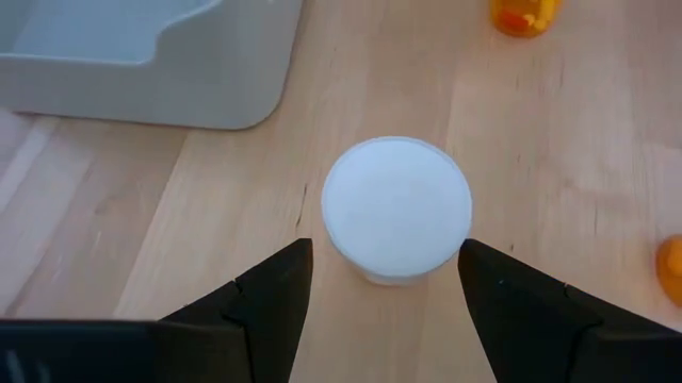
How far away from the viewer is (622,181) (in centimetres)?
16.9

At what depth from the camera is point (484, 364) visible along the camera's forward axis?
0.144 metres

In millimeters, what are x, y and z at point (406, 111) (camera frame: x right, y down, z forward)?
(34, -46, 188)

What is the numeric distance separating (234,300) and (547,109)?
0.621 feet

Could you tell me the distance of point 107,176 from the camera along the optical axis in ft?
0.594

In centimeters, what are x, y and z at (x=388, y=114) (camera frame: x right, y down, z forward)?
(2.4, -4.4, 18.8)

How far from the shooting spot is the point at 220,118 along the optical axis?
175 millimetres

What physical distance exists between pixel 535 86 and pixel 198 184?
0.190 m

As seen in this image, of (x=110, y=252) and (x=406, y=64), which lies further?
(x=406, y=64)

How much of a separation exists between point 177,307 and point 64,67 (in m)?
0.115

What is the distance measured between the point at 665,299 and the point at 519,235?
0.065 meters

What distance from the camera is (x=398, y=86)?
0.194m

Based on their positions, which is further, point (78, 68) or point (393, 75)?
point (393, 75)

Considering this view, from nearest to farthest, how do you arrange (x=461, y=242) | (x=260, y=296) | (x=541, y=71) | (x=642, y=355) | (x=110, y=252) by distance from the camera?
(x=642, y=355)
(x=260, y=296)
(x=461, y=242)
(x=110, y=252)
(x=541, y=71)

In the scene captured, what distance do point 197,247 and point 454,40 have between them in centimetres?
18.3

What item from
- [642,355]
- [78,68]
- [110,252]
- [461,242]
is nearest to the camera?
[642,355]

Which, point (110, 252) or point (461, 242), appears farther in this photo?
point (110, 252)

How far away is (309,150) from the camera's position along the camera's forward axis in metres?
0.182

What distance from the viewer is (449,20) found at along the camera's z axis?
210mm

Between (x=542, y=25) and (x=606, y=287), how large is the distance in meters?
0.145

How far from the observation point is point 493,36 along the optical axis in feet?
0.669

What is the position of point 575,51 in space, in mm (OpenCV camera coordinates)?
(134, -83, 197)

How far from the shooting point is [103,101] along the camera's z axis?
6.69 inches
